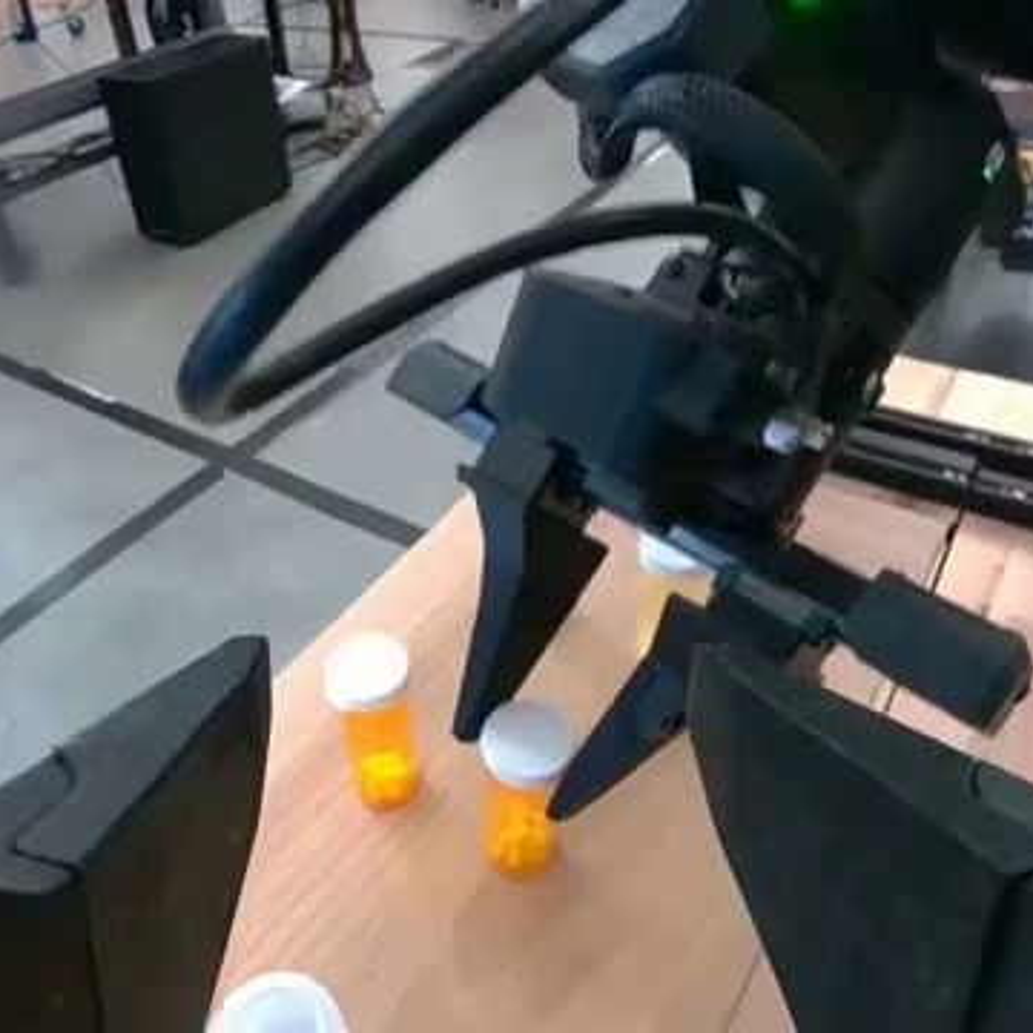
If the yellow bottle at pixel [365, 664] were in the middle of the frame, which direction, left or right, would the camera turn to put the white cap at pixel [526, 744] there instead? right
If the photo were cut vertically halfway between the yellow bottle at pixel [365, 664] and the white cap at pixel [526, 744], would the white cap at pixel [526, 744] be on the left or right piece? right
